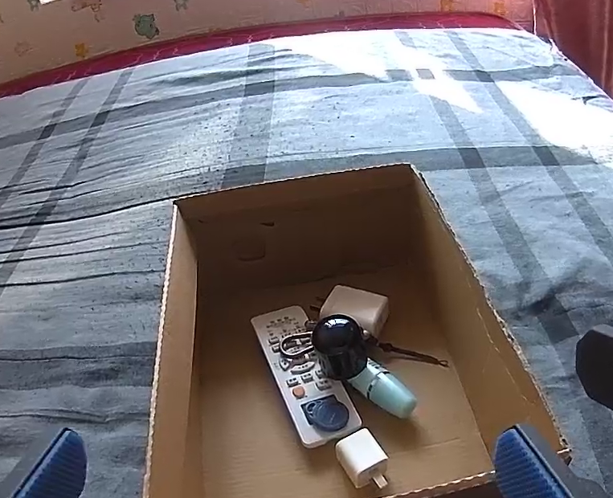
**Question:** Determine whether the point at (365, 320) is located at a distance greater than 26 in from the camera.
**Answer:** nope

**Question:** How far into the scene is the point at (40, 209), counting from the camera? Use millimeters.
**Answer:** That's 668 mm.

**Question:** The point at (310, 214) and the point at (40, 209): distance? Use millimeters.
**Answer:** I get 458 mm.

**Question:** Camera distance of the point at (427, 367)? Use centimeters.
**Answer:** 39 cm.

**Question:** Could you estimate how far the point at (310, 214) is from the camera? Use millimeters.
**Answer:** 451 mm or so.

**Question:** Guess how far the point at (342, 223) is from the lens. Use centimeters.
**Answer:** The point at (342, 223) sits about 46 cm away.

